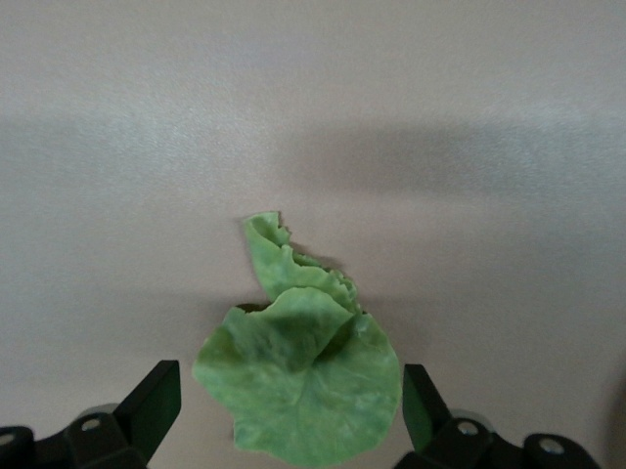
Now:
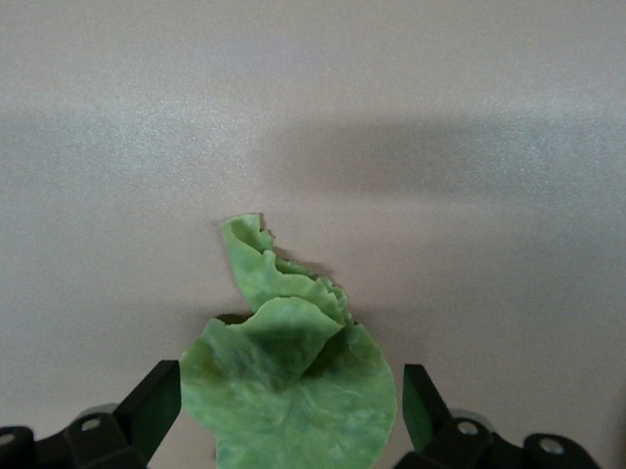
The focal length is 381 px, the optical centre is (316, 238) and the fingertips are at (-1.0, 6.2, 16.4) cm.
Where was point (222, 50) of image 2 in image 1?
[247, 63]
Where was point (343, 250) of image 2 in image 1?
[354, 245]
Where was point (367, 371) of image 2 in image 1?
[374, 356]
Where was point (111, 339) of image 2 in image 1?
[137, 326]
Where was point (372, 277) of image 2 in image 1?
[379, 271]
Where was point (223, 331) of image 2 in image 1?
[243, 319]
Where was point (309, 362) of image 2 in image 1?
[322, 347]
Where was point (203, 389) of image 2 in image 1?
[224, 371]
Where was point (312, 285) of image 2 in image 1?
[326, 277]
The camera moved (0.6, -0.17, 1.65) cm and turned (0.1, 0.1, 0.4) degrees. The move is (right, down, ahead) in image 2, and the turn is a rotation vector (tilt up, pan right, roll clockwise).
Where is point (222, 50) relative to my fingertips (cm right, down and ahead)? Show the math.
In image 1: (247, 63)
Lens distortion: small
With the camera's turn undone = (247, 63) rotated by (-0.1, -0.1, -0.4) degrees = (245, 64)
Disparity in x = 245 - 222 = 23 px
Pixels from centre = 245 - 316 = -71 px
Depth = (focal length × move right - pixels from centre × move ahead) / disparity = (381 × 0.6 - (-71) × 1.65) / 23 = (228.6 - (-117.15)) / 23 = 345.75 / 23 = 15.0 cm
Right of the camera = (x - centre x) × depth / focal length = (222 - 316) × 15.0 / 381 = -3.7 cm
Down from the camera = (y - centre y) × depth / focal length = (50 - 238) × 15.0 / 381 = -7.4 cm
Offset = (right, down, depth) - fingertips = (-3.7, -7.4, 15.0) - (-1.0, 6.2, 16.4) = (-2.7, -13.6, -1.4) cm
Between the fingers? no
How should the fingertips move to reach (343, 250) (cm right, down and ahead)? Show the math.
In image 1: (354, 245)
Lens distortion: small
With the camera's turn undone = (354, 245) rotated by (-0.1, -0.1, -0.4) degrees = (353, 245)
Disparity in x = 353 - 343 = 10 px
Pixels from centre = 353 - 316 = 37 px
Depth = (focal length × move right - pixels from centre × move ahead) / disparity = (381 × 0.6 - 37 × 1.65) / 10 = (228.6 - 61.05) / 10 = 167.55 / 10 = 16.8 cm
Right of the camera = (x - centre x) × depth / focal length = (343 - 316) × 16.8 / 381 = 1.2 cm
Down from the camera = (y - centre y) × depth / focal length = (250 - 238) × 16.8 / 381 = 0.5 cm
Offset = (right, down, depth) - fingertips = (1.2, 0.5, 16.8) - (-1.0, 6.2, 16.4) = (2.2, -5.7, 0.4) cm
Between the fingers? no
